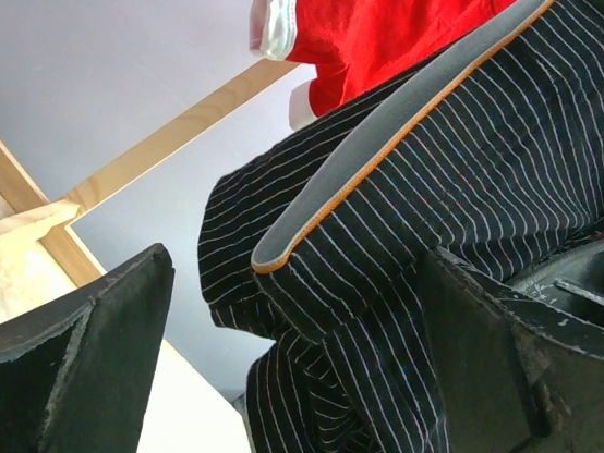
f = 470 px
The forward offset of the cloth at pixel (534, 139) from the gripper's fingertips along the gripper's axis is 3 centimetres.
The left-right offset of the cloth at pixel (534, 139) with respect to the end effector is 8 centimetres right.
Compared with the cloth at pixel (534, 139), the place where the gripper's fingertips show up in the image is lower.
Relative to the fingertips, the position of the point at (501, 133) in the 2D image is higher.
